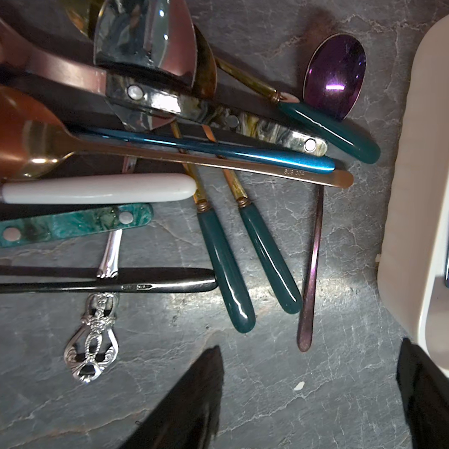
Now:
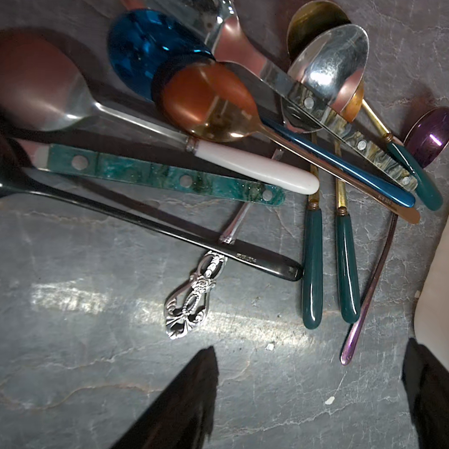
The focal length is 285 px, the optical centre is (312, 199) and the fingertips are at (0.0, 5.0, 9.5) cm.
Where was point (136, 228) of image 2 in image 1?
out of view
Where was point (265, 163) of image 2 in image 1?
[106, 183]
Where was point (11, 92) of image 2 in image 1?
out of view
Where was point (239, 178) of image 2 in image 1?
[80, 210]
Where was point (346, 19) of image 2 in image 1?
out of view
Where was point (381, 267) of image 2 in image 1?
[317, 245]
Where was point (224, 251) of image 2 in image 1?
[107, 288]
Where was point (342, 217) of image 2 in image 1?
[244, 209]
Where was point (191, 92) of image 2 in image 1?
out of view
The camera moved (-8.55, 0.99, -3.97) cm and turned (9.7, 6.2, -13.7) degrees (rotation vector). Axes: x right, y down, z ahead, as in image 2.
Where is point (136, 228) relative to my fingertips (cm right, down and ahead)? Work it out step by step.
Same point in image 1: out of view, so can't triangulate
Depth by eye ≈ 15.9 cm
Right of the camera = (x - centre x) × depth / focal length = (136 - 312) × 15.9 / 285 = -9.8 cm
Down from the camera = (y - centre y) × depth / focal length = (228 - 199) × 15.9 / 285 = 1.6 cm
From the fingertips = (right, down, depth) - fingertips = (-9.8, 1.6, 15.9) - (0.0, 5.0, 9.5) = (-9.8, -3.4, 6.4) cm
Would closing now pinch that exact spot? no
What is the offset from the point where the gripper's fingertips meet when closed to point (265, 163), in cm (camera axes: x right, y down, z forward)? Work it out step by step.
Same point in image 1: (106, 183)
Lens distortion: small
With the camera's turn undone = (106, 183) rotated by (-9.7, -6.2, 13.7) degrees = (63, 175)
Parallax in x = 63 - 265 = -202 px
Pixels from centre = 63 - 312 = -249 px
Depth = (focal length × move right - pixels from centre × move ahead) / parallax = (285 × (-8.55) - (-249) × (-3.97)) / (-202) = (-2436.75 - 988.53) / (-202) = -3425.28 / (-202) = 17.0 cm
Right of the camera ≈ -2.9 cm
Down from the camera ≈ -2.0 cm
From the fingertips = (right, down, depth) - fingertips = (-2.9, -2.0, 17.0) - (0.0, 5.0, 9.5) = (-2.9, -7.0, 7.5) cm
Would closing now pinch that exact spot? no
